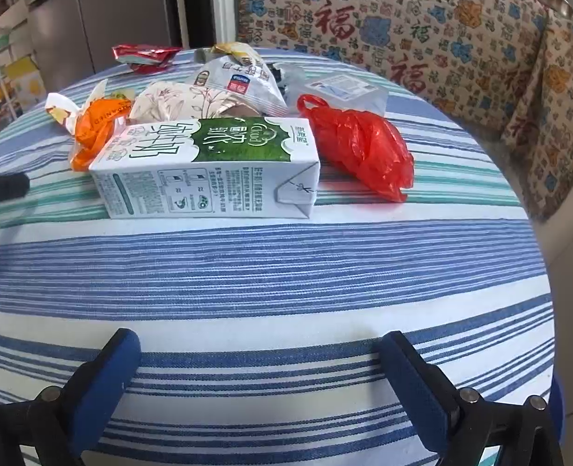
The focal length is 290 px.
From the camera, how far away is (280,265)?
0.443 feet

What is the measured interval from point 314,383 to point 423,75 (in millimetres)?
910

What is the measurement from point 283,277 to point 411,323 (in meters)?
0.07

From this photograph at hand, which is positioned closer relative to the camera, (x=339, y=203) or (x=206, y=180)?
(x=206, y=180)

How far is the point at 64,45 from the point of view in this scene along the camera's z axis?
73.1 centimetres

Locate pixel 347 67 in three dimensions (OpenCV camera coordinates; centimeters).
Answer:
(9.5, -24.4, 36.5)

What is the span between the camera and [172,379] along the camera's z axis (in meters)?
0.10

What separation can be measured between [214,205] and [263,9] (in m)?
0.83

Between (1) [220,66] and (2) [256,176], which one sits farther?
(1) [220,66]

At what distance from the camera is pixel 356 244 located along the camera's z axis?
148 mm

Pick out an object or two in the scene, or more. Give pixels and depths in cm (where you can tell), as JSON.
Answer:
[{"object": "orange bag", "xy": [98, 126], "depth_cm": 12.8}, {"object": "patterned cloth", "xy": [400, 6]}, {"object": "green-and-white milk carton", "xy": [210, 168], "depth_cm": 12.8}, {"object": "striped cloth", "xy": [261, 270], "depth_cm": 13.2}, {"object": "red plastic bag", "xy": [363, 145], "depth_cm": 14.8}]

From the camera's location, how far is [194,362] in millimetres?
101

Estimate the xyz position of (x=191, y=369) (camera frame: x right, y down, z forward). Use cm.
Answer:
(-3.6, 5.4, 9.9)

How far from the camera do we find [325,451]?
8.2 centimetres

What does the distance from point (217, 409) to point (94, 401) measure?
1.85 inches

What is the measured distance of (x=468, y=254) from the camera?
0.494 feet

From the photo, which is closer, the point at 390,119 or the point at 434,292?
the point at 434,292

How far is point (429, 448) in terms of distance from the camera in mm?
59
